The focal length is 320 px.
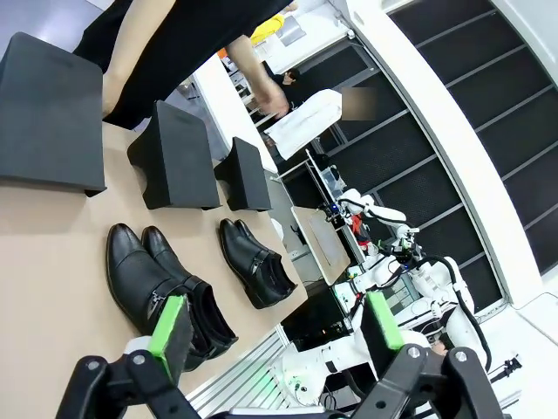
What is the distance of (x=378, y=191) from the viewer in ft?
15.08

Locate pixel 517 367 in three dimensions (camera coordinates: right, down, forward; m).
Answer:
(0.535, 0.343, 0.500)

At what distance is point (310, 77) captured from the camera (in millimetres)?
4747

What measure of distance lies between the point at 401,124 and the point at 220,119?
12.618ft

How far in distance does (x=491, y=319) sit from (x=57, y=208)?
472.6cm

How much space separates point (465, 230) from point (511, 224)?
73.1cm

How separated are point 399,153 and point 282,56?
2.38m

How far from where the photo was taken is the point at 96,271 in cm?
44.3

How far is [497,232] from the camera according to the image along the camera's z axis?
138.96 inches

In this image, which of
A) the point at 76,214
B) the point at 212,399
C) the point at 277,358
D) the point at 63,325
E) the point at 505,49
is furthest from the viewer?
the point at 505,49

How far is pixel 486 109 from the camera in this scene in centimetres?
357.8

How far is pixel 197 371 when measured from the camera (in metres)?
0.52

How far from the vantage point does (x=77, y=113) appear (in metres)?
0.43

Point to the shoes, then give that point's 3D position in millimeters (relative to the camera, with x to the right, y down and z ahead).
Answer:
(161, 288), at (-179, 113, 453)

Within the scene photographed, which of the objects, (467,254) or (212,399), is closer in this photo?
(212,399)

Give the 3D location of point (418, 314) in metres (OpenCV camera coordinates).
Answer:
(1.455, 1.046, 2.970)

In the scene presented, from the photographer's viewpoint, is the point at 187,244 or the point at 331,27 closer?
the point at 187,244

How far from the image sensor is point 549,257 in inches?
124.96
